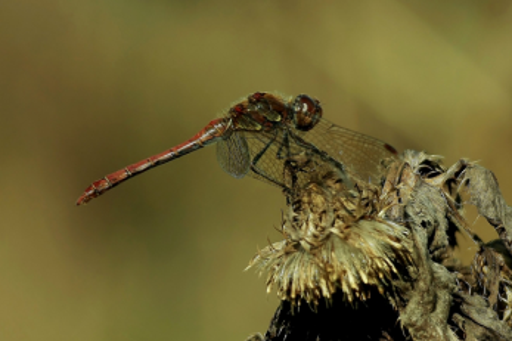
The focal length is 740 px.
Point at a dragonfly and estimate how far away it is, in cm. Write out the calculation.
Location: (269, 145)
Opposite edges: (89, 186), (393, 148)
Span in pixels = √((393 - 89)² + (186 - 148)²) = 306 px
Real span ≈ 4.5 cm
Distance = focal length · real span / span in pixels = 740 · 4.5 / 306 = 10.9 cm
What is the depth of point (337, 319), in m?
0.076
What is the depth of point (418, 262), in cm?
7.4
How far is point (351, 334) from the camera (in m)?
0.077
